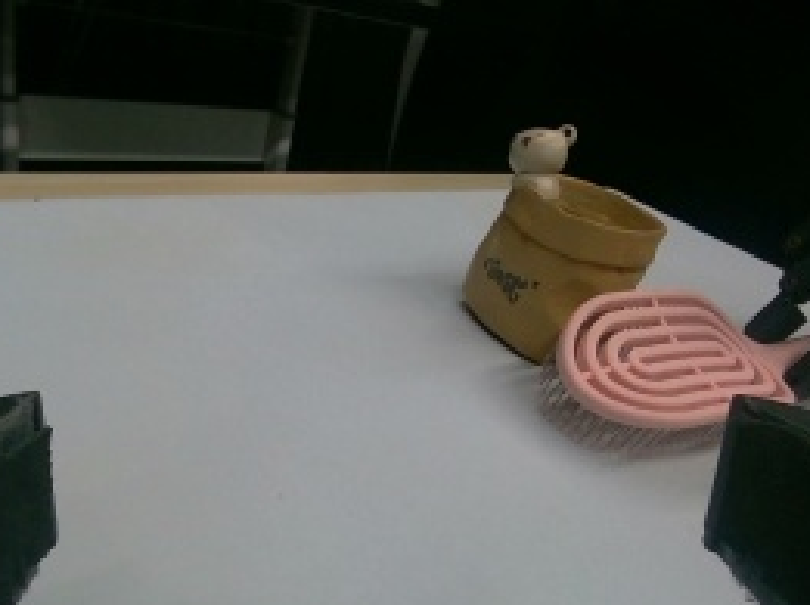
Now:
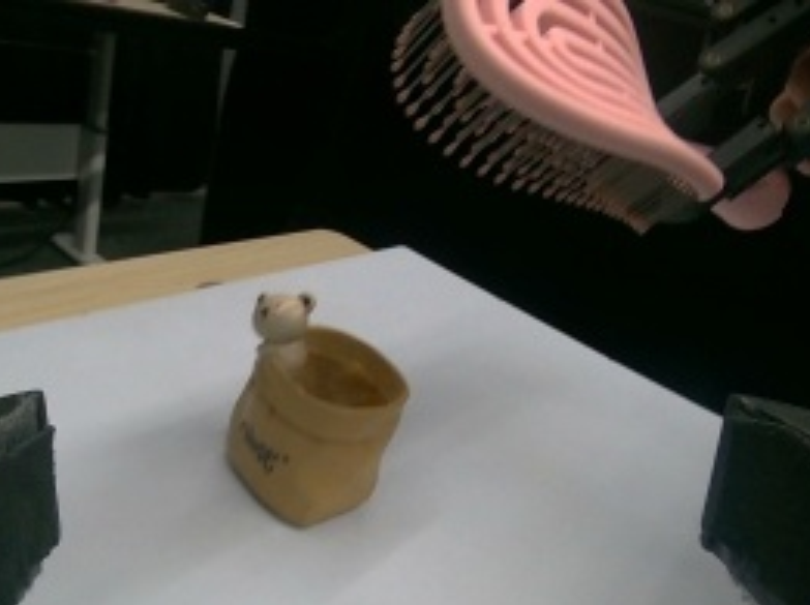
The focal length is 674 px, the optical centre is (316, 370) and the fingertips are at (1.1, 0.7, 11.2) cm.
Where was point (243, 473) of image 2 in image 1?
[479, 314]
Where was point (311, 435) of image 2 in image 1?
[567, 257]
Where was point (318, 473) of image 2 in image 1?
[568, 298]
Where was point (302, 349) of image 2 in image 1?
[555, 184]
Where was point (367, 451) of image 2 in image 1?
[622, 277]
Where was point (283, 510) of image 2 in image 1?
[520, 343]
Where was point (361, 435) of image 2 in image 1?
[619, 259]
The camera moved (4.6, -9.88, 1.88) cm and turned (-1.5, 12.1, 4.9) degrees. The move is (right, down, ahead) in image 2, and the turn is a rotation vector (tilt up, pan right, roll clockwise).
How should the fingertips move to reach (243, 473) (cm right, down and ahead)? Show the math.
Same point in image 1: (479, 314)
Lens distortion: small
Without the rotation = (479, 314) rotated by (1.5, -12.1, -4.9) degrees = (328, 291)
Disparity in y = 291 − 473 = -182 px
Pixels from centre = 291 − 370 = -79 px
Depth = (focal length × move down − pixels from centre × move ahead) ÷ disparity = (674 × (-9.88) − (-79) × 1.88) ÷ (-182) = (-6659.12 − (-148.52)) ÷ (-182) = -6510.6 ÷ (-182) = 35.8 cm
Right of the camera = (x − centre x) × depth ÷ focal length = (243 − 316) × 35.8 ÷ 674 = -3.9 cm
Down from the camera = (y − centre y) × depth ÷ focal length = (473 − 370) × 35.8 ÷ 674 = 5.5 cm
Offset = (right, down, depth) − fingertips = (-3.9, 5.5, 35.8) − (1.1, 0.7, 11.2) = (-5.0, 4.8, 24.6) cm
Would closing now pinch that exact spot? no
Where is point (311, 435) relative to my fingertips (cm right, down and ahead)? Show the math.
Same point in image 1: (567, 257)
Lens distortion: small
Without the rotation = (567, 257) rotated by (1.5, -12.1, -4.9) degrees = (405, 231)
Disparity in y = 231 − 435 = -204 px
Pixels from centre = 231 − 370 = -139 px
Depth = (focal length × move down − pixels from centre × move ahead) ÷ disparity = (674 × (-9.88) − (-139) × 1.88) ÷ (-204) = (-6659.12 − (-261.32)) ÷ (-204) = -6397.8 ÷ (-204) = 31.4 cm
Right of the camera = (x − centre x) × depth ÷ focal length = (311 − 316) × 31.4 ÷ 674 = -0.2 cm
Down from the camera = (y − centre y) × depth ÷ focal length = (435 − 370) × 31.4 ÷ 674 = 3.0 cm
Offset = (right, down, depth) − fingertips = (-0.2, 3.0, 31.4) − (1.1, 0.7, 11.2) = (-1.3, 2.3, 20.2) cm
Would closing now pinch that exact spot? no
